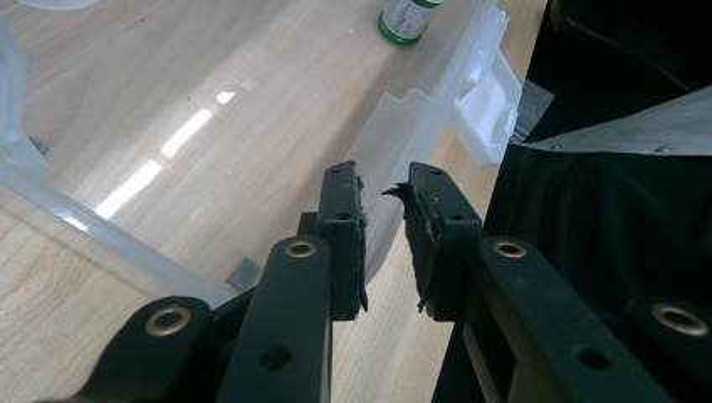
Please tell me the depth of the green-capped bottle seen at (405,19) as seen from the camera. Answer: 0.284 m
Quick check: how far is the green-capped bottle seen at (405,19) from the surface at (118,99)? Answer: 0.209 m
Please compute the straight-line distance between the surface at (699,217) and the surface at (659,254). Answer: 0.039 m
